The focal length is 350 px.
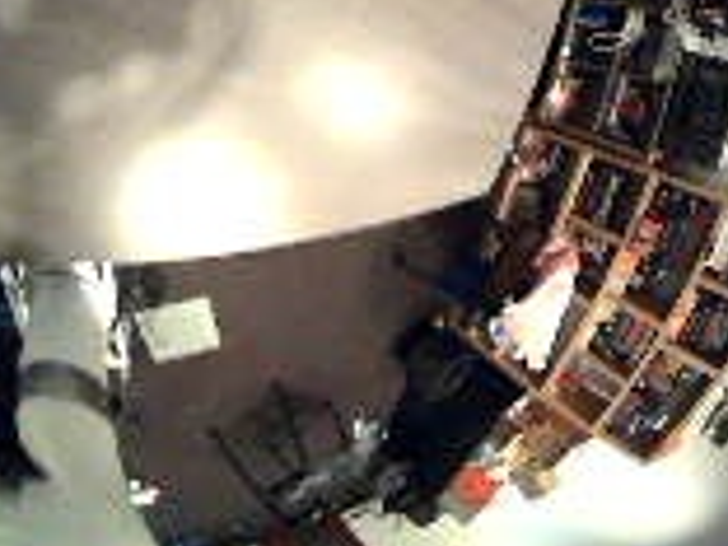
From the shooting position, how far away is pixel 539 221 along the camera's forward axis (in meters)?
1.867

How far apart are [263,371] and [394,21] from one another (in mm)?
1736

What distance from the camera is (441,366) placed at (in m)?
2.048

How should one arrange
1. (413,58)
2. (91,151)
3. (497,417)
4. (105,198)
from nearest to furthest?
(91,151) < (105,198) < (413,58) < (497,417)

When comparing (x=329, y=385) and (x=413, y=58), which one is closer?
(x=413, y=58)

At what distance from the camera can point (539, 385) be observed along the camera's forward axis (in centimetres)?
213.4

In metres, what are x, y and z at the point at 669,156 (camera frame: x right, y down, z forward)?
(1.498, -0.414, 1.289)

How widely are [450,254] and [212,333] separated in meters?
1.302

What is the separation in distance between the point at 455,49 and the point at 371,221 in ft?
0.747

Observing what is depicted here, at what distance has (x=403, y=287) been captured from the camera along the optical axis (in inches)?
77.41

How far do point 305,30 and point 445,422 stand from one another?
2691mm

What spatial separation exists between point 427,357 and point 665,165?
5.386ft

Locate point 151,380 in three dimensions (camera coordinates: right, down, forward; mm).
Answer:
(-883, 528, 1463)

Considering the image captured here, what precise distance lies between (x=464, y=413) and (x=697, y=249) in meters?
1.745

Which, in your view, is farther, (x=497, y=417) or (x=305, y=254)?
(x=497, y=417)

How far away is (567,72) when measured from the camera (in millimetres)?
1558

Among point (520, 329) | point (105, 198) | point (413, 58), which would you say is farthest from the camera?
point (520, 329)

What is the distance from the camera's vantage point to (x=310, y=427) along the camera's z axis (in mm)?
2345

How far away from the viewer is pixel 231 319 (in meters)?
1.459

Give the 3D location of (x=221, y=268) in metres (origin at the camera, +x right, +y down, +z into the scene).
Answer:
(-0.510, 0.009, 1.286)

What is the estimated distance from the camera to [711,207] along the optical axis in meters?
1.256

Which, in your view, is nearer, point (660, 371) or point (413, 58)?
point (413, 58)

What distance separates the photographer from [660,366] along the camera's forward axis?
5.178 feet
